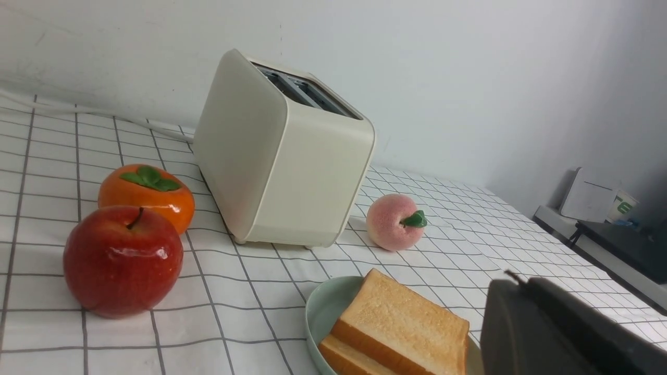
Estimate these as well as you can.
| estimated 3D distance, the point at (x=512, y=91) to the toast at (x=400, y=317) | 79.7 cm |
| larger camera distance the point at (x=207, y=47) or the toast at (x=400, y=317) | the point at (x=207, y=47) |
| the point at (x=315, y=278) z-depth | 48.0 cm |
| line length the point at (x=115, y=89) to the point at (x=315, y=278) | 44.9 cm |
| estimated depth of the point at (x=176, y=153) | 63.9 cm |
| the point at (x=504, y=175) camera depth | 119.1 cm |
| estimated depth of the point at (x=512, y=91) | 105.4 cm |
